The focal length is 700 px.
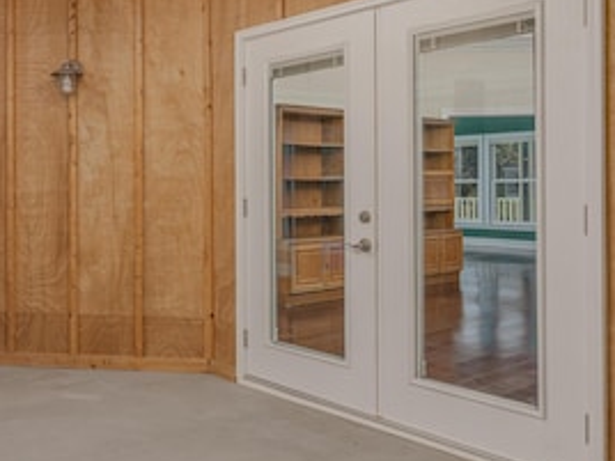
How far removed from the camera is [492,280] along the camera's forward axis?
11.9 feet

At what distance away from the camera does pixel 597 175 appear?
10.4ft

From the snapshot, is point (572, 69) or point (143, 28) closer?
point (572, 69)

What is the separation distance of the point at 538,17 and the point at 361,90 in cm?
96

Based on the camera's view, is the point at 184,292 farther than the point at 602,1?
Yes

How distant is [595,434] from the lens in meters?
3.24

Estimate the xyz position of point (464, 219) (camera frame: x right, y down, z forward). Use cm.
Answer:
(73, -7, 372)

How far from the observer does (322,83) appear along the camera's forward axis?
418 cm

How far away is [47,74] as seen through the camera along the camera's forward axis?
187 inches

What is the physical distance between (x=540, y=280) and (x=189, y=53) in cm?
267

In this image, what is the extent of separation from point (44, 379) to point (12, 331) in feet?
1.86

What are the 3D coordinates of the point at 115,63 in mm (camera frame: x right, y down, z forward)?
(-1361, -1196, 4775)

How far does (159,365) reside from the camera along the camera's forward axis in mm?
4905

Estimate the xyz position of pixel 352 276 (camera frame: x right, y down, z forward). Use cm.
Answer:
(21, 25, 408)

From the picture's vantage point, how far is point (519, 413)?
3.48m

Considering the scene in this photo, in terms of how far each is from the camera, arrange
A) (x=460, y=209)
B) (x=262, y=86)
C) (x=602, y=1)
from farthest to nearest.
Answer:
1. (x=262, y=86)
2. (x=460, y=209)
3. (x=602, y=1)

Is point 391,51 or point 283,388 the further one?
point 283,388

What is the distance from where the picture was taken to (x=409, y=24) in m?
3.72

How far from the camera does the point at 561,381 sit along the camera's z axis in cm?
335

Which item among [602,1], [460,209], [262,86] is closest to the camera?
[602,1]

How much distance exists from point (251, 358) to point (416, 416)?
1.20 meters

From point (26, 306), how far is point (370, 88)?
2865mm

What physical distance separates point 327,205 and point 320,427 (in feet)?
4.02
